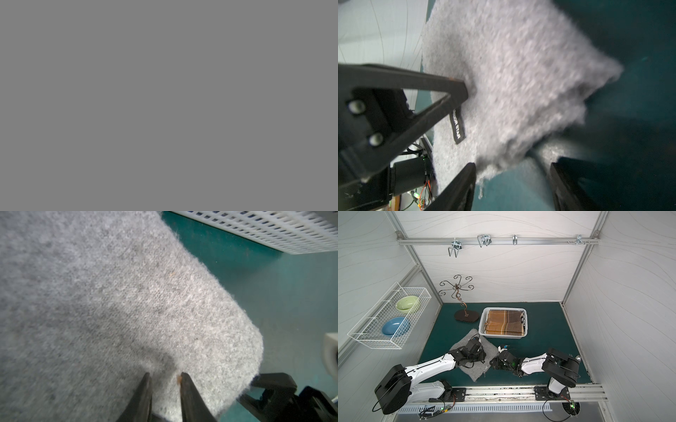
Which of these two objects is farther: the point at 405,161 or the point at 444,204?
the point at 405,161

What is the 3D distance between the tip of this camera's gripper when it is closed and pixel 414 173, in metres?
0.272

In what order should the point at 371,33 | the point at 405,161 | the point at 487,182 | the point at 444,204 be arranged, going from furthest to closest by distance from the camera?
the point at 371,33, the point at 405,161, the point at 487,182, the point at 444,204

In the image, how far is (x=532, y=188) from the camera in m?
0.105

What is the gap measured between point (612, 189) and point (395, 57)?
23.22 inches

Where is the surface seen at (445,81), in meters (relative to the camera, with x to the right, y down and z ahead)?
(-0.045, -0.016, 0.087)

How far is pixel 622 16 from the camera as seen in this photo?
0.231 feet

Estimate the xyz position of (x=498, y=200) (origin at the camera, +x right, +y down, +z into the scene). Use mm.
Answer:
(-10, 99, 130)

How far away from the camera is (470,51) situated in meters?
0.093

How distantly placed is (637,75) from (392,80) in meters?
0.144

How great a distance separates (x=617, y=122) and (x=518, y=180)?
91 millimetres

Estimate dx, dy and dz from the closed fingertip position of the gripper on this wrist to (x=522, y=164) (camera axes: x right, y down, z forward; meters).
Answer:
(0.009, 0.002, 0.018)

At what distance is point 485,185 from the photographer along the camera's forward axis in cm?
14.5

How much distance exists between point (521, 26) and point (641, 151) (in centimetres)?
8.9

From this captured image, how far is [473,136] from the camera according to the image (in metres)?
0.116

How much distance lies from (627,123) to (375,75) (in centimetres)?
14.8

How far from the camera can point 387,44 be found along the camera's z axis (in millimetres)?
378

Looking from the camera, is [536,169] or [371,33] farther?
[371,33]

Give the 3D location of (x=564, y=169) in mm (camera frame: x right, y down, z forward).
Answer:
(43, 45, 88)

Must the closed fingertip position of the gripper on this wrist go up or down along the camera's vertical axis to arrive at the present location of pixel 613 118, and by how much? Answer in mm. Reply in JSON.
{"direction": "up", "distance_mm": 43}

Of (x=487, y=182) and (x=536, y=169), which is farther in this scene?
(x=487, y=182)

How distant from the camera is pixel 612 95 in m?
0.072

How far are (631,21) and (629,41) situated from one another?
11 millimetres

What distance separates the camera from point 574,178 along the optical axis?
3.30 inches

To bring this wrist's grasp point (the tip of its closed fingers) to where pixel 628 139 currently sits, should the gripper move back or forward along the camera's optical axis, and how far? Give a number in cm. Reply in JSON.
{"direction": "back", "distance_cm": 2.7}

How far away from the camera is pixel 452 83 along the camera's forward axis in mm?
89

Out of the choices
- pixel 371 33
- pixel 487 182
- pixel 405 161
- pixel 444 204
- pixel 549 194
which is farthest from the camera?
pixel 371 33
